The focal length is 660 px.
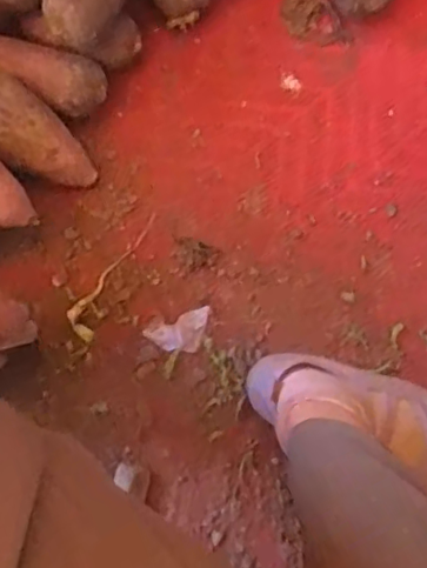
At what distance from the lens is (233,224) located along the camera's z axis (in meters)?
0.713

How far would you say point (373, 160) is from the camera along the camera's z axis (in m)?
0.712

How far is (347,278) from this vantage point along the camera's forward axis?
700 millimetres

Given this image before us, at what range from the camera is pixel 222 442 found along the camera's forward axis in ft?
2.250

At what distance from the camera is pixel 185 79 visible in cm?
72.2

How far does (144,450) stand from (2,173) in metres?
0.309

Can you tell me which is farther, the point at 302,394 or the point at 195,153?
the point at 195,153

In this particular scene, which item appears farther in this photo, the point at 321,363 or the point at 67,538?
the point at 321,363

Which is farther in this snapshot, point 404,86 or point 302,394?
point 404,86

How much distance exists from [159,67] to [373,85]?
0.243m

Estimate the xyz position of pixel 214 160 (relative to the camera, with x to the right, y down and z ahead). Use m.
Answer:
(0.001, -0.138, 0.722)

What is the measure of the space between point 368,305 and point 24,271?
1.199ft

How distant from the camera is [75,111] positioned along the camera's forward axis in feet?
2.245

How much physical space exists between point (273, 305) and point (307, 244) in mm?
76

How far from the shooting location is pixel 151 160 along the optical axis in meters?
0.719

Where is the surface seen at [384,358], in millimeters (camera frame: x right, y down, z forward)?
(176, 75, 689)

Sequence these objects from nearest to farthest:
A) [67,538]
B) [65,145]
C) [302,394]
[67,538] → [302,394] → [65,145]

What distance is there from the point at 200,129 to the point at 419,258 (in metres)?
0.276

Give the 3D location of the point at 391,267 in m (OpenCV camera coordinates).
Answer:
(0.188, -0.018, 0.696)

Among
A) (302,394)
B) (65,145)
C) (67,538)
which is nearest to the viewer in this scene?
(67,538)

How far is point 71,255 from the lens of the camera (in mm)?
707

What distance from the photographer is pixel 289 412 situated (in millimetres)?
570

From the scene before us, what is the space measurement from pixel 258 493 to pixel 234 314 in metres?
0.176
